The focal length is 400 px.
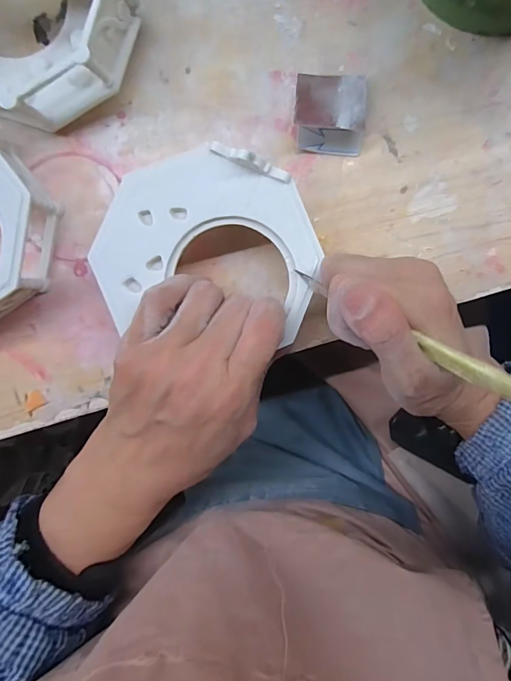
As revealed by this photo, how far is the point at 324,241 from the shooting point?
24.8cm

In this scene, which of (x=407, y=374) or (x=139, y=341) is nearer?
(x=407, y=374)

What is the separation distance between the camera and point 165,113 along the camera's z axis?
243mm

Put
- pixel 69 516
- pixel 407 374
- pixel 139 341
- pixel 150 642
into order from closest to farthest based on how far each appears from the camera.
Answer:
pixel 150 642, pixel 407 374, pixel 139 341, pixel 69 516

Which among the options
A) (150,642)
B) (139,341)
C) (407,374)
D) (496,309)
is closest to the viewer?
(150,642)

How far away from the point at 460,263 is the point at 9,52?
1.023ft

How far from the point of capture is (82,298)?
25.4 centimetres

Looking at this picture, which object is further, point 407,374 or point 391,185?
point 391,185

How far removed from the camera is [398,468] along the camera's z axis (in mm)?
330

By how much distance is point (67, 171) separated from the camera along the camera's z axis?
247 millimetres

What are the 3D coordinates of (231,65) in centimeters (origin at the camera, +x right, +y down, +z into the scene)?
(-1.5, -17.6, 23.8)

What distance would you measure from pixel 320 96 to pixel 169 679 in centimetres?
27.0

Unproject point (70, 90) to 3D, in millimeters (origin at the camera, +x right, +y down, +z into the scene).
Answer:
(-108, -148, 230)

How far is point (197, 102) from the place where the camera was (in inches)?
9.52

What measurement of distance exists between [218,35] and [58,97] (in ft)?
0.341

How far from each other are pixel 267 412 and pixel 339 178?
20.5 centimetres

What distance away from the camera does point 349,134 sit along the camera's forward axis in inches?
9.36

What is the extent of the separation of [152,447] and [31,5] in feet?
0.905

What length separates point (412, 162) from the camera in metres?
0.241

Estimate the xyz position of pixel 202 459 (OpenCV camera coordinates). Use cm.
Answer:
(-2.5, 5.8, 22.0)

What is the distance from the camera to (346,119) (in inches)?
8.63

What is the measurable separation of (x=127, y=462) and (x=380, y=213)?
0.204 meters

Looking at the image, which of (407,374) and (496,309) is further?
(496,309)
